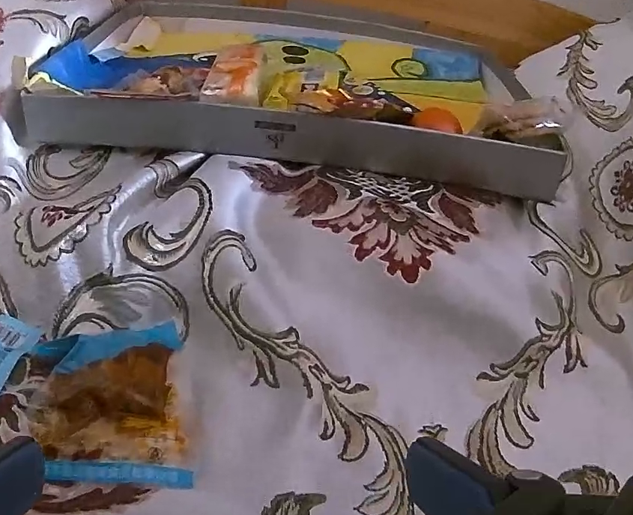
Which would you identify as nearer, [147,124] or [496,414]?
[496,414]

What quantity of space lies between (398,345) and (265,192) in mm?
113

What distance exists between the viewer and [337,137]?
0.323 m

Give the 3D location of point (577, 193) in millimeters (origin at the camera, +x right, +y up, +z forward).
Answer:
(176, 45, 346)

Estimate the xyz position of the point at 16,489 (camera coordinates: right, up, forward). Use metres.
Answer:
(-0.061, -0.048, 0.096)

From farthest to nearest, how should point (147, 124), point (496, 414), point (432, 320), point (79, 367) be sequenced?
point (147, 124), point (432, 320), point (496, 414), point (79, 367)

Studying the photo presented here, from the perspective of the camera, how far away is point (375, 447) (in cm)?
22.5

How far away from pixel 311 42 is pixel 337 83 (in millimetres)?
162

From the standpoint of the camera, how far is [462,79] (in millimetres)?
503

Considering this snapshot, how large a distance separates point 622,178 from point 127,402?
0.330m

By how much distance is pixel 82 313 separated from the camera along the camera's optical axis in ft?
0.811

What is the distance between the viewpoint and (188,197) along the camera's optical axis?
0.287 metres

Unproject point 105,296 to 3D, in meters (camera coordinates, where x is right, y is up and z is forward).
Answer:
(-0.099, -0.018, 0.252)

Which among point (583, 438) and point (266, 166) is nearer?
point (583, 438)

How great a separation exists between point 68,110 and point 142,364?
0.608ft

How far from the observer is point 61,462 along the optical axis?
0.192 meters

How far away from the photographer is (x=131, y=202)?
0.282m

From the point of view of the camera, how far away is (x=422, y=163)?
1.076 feet

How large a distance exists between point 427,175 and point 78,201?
0.212 m

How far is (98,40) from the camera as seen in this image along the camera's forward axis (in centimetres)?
42.6

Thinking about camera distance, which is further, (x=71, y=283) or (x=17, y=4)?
(x=17, y=4)

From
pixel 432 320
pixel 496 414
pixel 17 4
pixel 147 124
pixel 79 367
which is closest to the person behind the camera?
pixel 79 367

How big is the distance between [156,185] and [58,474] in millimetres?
169
